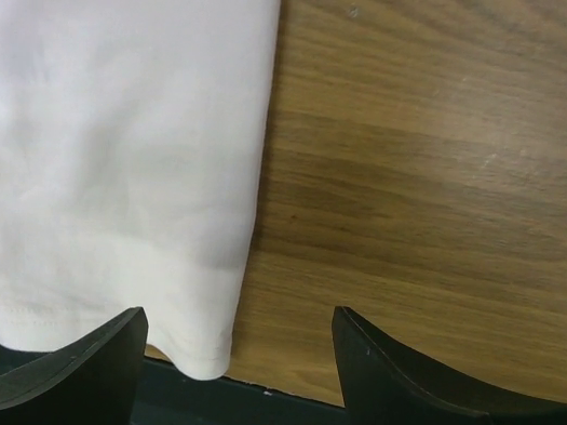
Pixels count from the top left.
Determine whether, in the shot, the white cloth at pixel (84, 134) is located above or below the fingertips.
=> above
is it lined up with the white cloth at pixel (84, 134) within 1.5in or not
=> no
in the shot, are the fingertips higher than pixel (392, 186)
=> no
